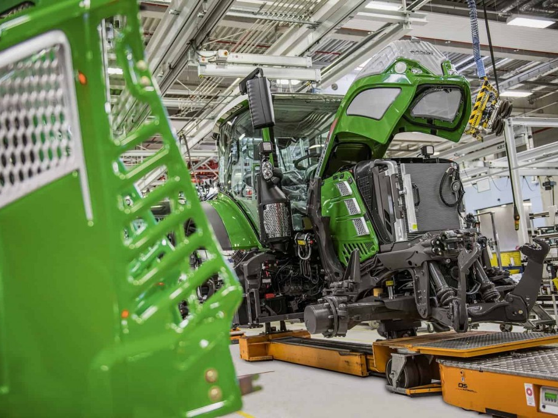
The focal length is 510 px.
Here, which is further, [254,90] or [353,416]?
[254,90]

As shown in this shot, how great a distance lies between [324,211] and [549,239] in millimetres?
4231

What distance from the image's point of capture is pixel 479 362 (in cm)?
370

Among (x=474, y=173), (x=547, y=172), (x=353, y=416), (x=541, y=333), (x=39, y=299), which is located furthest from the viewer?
(x=474, y=173)

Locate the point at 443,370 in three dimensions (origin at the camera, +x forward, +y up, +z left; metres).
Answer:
(3.88, -1.21, -1.23)

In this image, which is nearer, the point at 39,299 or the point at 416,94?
the point at 39,299

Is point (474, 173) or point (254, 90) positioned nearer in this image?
point (254, 90)

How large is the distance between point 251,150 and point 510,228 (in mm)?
13599

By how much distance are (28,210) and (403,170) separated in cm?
378

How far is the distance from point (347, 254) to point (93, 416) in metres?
3.97

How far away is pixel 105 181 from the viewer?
146 centimetres

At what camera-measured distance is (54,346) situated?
1.41 metres

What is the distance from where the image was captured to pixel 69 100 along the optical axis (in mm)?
1468

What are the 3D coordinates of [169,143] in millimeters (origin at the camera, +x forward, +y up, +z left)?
(1576, 204, 340)

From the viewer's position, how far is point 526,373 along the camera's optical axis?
10.3 ft

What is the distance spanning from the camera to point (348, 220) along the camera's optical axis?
5.10m

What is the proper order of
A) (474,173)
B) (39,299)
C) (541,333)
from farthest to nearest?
(474,173) > (541,333) > (39,299)

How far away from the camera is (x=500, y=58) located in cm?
1284

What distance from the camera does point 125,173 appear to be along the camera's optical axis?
5.06 ft

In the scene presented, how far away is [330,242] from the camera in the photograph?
5.28 metres

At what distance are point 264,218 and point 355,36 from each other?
603 centimetres

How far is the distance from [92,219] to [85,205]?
4 cm

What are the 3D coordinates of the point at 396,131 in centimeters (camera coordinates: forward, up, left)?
(509, 77, -116)
